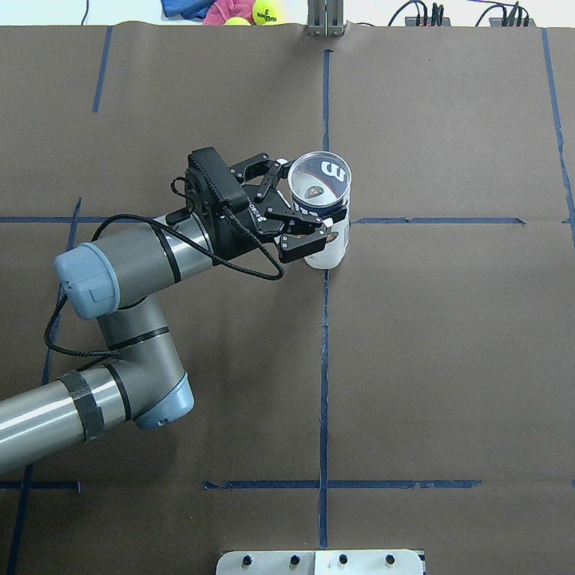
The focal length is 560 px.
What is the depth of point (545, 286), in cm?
85.9
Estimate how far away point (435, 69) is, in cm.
101.2
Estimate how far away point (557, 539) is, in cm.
73.4
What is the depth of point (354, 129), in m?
0.961
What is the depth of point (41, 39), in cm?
102.7
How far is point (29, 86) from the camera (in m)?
0.983
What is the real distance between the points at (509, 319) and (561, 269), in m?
0.118
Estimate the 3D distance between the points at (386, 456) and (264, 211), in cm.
37.3
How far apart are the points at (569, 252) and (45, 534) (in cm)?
85.0
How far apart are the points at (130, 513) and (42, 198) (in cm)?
51.5
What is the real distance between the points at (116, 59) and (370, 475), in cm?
83.3
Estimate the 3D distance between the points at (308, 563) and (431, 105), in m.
0.748
